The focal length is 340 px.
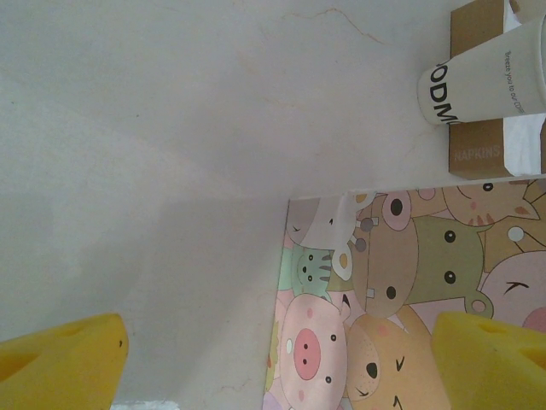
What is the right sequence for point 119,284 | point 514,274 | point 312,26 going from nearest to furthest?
point 514,274, point 119,284, point 312,26

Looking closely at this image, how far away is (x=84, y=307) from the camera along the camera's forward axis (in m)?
0.164

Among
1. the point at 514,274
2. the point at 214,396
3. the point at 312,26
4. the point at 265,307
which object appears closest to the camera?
the point at 514,274

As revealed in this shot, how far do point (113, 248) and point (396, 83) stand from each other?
299 mm

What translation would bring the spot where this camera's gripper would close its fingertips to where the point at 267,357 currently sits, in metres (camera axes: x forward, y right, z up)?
(0.136, -0.006, -0.070)

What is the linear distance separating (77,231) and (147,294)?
4.9cm

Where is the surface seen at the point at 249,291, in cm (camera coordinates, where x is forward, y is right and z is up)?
(22.3, -1.6, -5.8)

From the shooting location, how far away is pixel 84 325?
8.3 centimetres

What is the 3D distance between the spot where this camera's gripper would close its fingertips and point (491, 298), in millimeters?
91

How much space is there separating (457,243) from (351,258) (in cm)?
6.0

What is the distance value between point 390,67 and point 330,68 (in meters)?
0.089

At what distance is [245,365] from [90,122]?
17.2 centimetres

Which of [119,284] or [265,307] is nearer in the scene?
[119,284]

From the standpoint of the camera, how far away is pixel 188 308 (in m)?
0.197

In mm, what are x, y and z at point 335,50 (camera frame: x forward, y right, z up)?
(281, 52, 129)

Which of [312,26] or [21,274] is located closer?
[21,274]

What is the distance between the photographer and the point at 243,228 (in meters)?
0.221

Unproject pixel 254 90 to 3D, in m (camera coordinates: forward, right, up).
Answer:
(0.230, -0.013, 0.078)

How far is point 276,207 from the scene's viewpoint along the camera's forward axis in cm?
23.9

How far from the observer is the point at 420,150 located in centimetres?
35.8

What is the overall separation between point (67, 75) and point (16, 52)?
0.068 ft

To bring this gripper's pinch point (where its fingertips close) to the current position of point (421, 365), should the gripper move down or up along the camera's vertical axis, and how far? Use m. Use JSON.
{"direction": "down", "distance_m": 0.036}

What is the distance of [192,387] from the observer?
0.645 ft

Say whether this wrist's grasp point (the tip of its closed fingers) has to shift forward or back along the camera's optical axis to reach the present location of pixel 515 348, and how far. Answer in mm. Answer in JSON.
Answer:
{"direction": "back", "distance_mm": 25}

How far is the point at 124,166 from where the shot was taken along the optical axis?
17.7 centimetres

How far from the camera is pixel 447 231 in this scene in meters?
0.149

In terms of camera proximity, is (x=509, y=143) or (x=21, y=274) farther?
(x=509, y=143)
